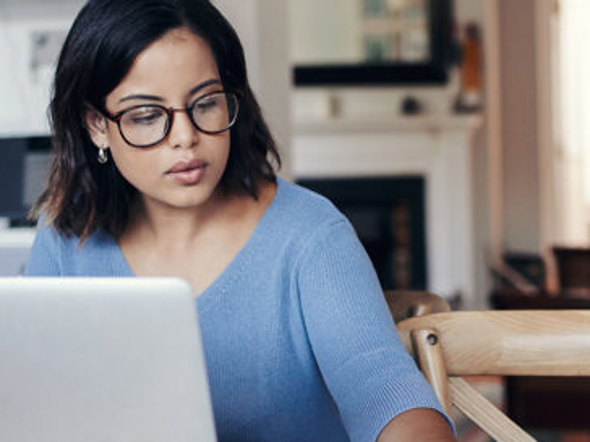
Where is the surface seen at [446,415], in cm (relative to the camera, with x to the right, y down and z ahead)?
(13, 16, 88)

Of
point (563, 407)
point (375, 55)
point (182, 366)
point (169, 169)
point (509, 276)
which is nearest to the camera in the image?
point (182, 366)

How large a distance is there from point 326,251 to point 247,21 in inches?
52.1

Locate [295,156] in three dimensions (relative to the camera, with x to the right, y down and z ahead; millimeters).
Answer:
(4, -342, 5525)

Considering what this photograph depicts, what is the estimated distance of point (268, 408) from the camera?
1.05 m

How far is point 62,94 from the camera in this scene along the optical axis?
105 centimetres

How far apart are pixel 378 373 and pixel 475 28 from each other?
194 inches

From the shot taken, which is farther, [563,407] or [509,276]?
[509,276]

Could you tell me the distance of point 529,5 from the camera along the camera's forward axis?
6.15 m

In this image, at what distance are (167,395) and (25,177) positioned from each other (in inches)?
78.9

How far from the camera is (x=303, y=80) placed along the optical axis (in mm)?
5409

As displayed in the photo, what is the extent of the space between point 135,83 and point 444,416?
413 millimetres

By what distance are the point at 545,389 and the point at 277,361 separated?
197 cm

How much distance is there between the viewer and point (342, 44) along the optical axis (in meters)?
5.47

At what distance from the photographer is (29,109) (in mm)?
2804

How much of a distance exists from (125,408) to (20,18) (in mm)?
2335

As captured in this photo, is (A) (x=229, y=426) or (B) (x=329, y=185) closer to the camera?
(A) (x=229, y=426)

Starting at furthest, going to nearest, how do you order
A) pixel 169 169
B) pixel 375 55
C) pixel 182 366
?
pixel 375 55, pixel 169 169, pixel 182 366

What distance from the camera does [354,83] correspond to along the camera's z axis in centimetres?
548

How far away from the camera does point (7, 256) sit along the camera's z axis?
228 cm

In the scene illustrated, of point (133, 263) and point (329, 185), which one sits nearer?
point (133, 263)

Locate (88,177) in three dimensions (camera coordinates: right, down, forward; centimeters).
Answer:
(-23, -5, 114)

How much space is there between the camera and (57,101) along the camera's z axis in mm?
1065
